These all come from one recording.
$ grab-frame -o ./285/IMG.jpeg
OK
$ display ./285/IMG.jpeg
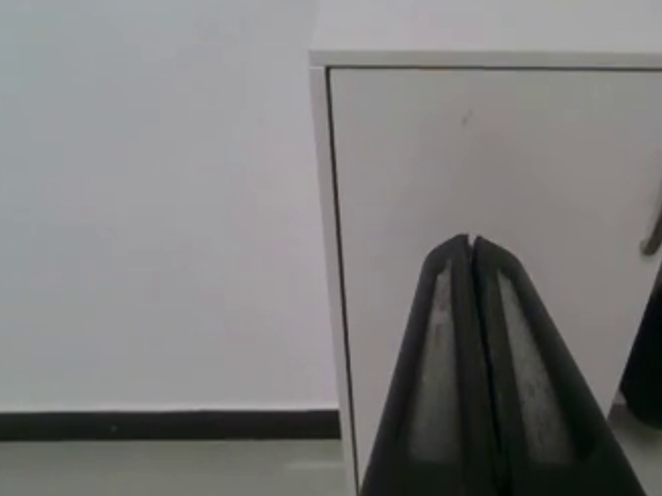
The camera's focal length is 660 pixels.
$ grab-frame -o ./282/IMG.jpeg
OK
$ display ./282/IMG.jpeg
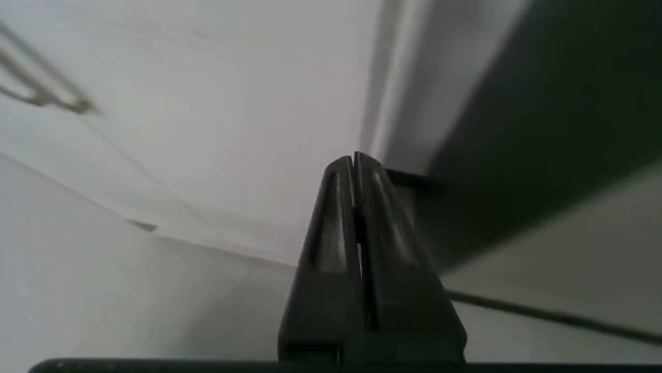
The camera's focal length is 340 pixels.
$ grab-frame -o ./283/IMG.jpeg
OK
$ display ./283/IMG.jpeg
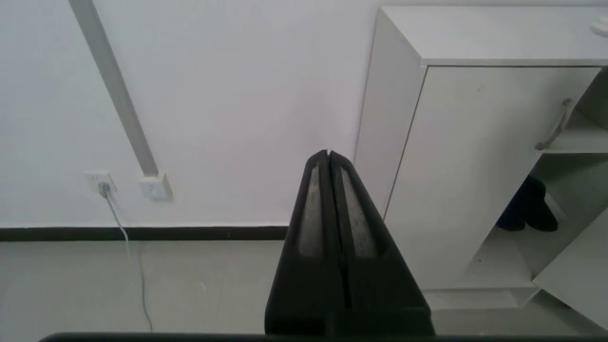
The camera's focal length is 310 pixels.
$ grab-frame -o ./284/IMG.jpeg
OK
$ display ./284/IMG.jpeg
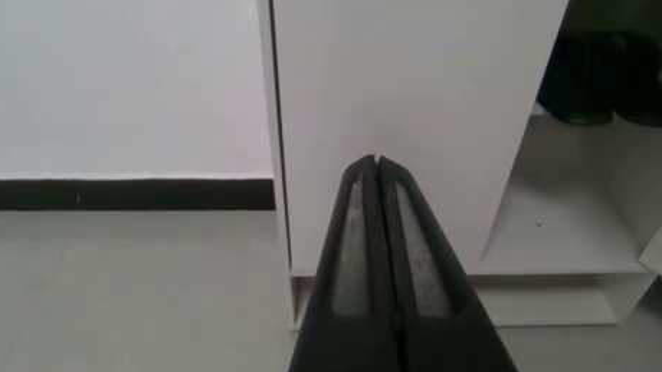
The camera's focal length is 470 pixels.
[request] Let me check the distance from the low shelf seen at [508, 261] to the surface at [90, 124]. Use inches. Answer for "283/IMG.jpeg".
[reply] 46.8 in
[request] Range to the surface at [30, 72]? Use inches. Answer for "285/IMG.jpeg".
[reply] 28.3 in.
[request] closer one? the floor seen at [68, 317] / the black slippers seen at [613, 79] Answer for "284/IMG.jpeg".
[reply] The black slippers is nearer.
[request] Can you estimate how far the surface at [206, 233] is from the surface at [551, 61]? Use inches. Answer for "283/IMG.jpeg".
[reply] Estimated: 38.5 in.
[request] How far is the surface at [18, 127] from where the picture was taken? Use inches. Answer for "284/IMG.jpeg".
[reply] The camera is 30.2 in from the surface at [18, 127].
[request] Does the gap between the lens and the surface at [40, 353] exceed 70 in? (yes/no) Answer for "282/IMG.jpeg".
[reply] No
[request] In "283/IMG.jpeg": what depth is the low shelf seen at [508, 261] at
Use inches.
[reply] Roughly 35.2 in.
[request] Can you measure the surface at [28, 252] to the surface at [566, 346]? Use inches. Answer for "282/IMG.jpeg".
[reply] ~57.8 in
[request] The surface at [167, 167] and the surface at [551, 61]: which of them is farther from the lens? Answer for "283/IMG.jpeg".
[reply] Farther: the surface at [167, 167]
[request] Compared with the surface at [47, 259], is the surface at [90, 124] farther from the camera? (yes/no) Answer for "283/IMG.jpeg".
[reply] No
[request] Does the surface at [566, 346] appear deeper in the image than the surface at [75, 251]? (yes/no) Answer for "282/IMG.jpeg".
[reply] No
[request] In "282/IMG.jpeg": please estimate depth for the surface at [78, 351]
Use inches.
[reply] Around 35.6 in.
